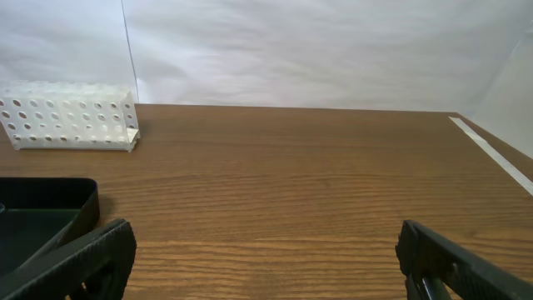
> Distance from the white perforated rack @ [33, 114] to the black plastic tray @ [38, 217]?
Around 17.8 cm.
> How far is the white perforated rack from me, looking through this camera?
Around 39.8 cm.
